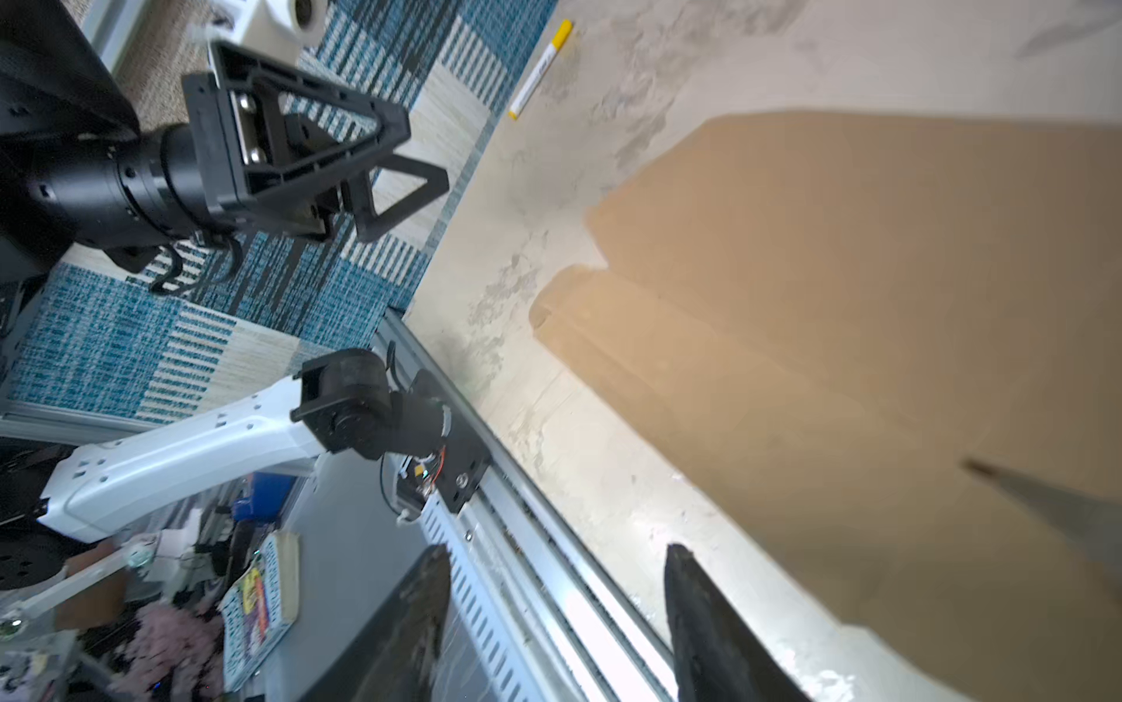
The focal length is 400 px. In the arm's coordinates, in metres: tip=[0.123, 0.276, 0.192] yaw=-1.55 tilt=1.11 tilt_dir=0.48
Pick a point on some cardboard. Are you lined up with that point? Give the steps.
Cardboard: pixel (847, 315)
Where the gripper would land if lowered straight down: (773, 563)
Error right in the image ≈ 0.068 m
Error up in the image ≈ 0.118 m
Image right, in the arm's axes = (cos(yaw), sin(yaw)) = (cos(-1.55), sin(-1.55)) = (0.021, -1.000)
Image up, in the arm's axes = (-sin(yaw), cos(yaw)) = (1.000, 0.021)
Move = error right × image right + error up × image up = 0.068 × (0.021, -1.000) + 0.118 × (1.000, 0.021) = (0.119, -0.066) m
New position = tip + move = (0.123, 0.276) + (0.119, -0.066) = (0.242, 0.210) m
Distance to move = √(0.119² + (-0.066)²) = 0.136 m
Lined up (within 0.02 m)? 0.136 ≥ 0.02, so no
